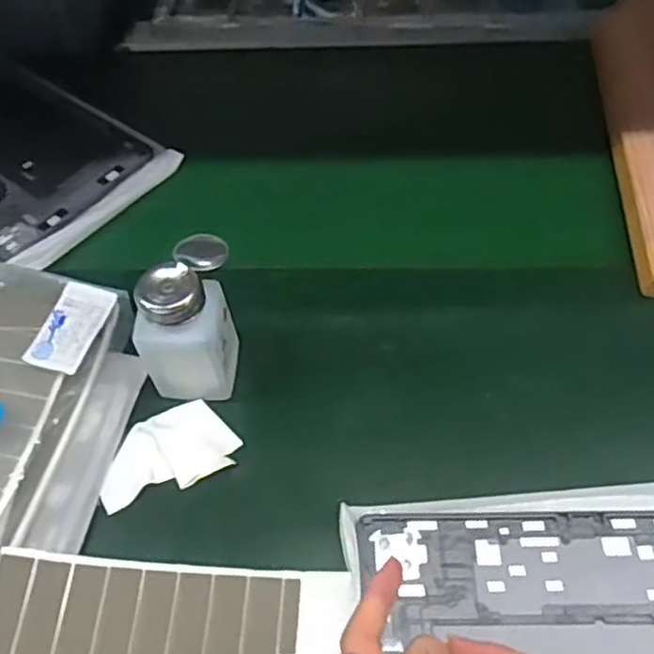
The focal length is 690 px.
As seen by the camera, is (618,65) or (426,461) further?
(618,65)

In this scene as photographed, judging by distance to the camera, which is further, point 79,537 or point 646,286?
point 646,286

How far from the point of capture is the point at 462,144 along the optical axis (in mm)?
763

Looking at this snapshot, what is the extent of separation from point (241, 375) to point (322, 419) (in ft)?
0.225

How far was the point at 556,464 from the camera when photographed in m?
0.468

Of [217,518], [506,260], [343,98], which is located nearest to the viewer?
[217,518]

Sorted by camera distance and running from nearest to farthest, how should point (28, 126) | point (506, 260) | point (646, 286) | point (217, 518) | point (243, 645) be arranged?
point (243, 645)
point (217, 518)
point (646, 286)
point (506, 260)
point (28, 126)

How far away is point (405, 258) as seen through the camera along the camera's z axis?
25.31 inches

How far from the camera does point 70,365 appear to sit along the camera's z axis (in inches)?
18.63

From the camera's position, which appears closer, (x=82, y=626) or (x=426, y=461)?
(x=82, y=626)

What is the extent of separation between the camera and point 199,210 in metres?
0.632

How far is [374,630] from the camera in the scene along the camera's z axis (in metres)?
0.298

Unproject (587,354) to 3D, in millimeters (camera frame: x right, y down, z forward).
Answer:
(188, 20, 500)

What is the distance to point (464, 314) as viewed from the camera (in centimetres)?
50.1

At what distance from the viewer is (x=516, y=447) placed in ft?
1.550

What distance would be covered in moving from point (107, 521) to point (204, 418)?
0.091 meters

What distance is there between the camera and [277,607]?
1.376 feet

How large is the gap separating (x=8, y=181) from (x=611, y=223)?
0.527 m

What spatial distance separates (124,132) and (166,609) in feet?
1.427

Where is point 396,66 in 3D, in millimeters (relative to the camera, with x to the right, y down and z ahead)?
(73, -274, 731)

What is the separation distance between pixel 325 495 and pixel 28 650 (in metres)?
0.198

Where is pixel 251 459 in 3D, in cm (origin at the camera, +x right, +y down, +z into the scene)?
(-5.1, 9.0, 47.0)

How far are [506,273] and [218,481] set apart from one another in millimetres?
251
